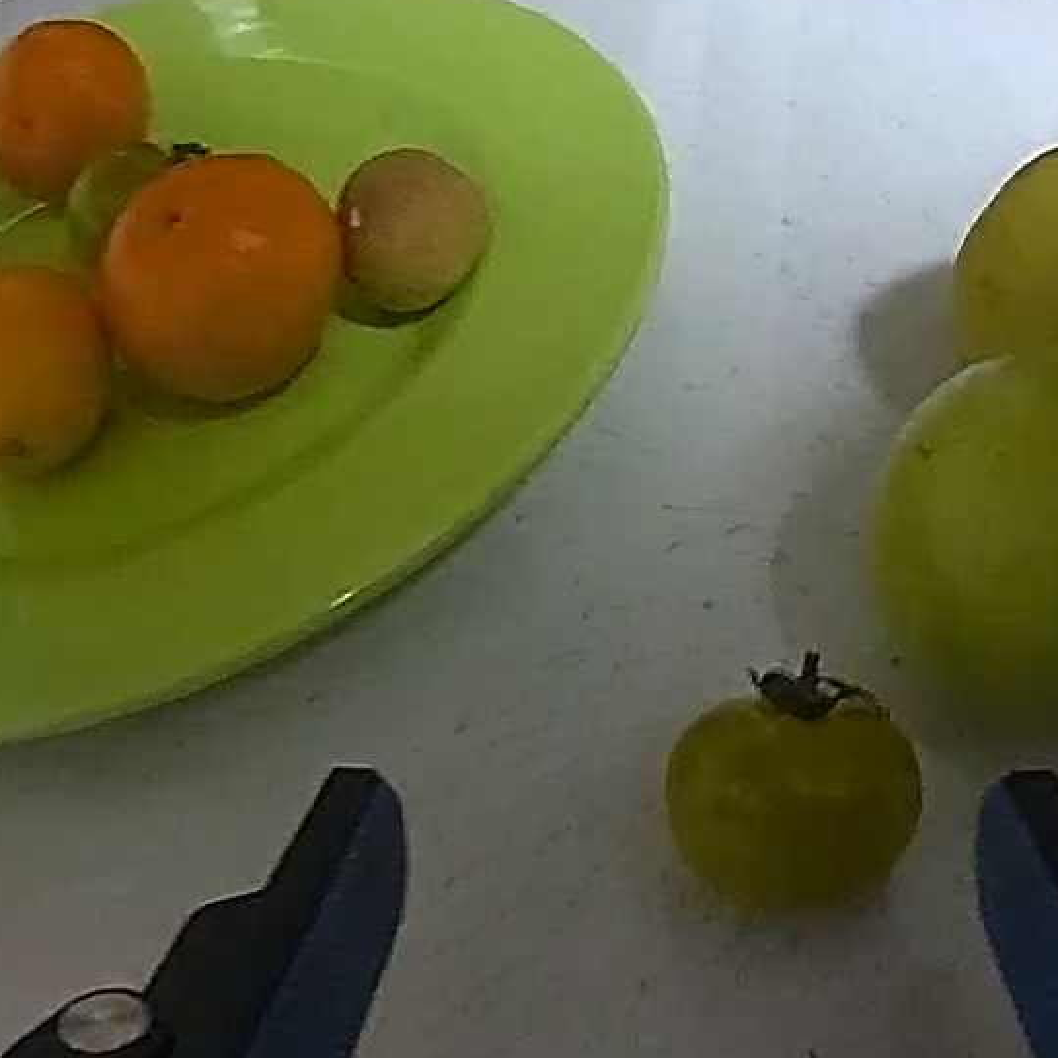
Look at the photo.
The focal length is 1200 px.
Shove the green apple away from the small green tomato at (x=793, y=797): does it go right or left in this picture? Right
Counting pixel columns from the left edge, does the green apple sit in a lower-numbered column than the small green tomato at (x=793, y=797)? No
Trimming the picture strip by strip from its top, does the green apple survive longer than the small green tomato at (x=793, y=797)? No
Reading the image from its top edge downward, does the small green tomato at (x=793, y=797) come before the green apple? No
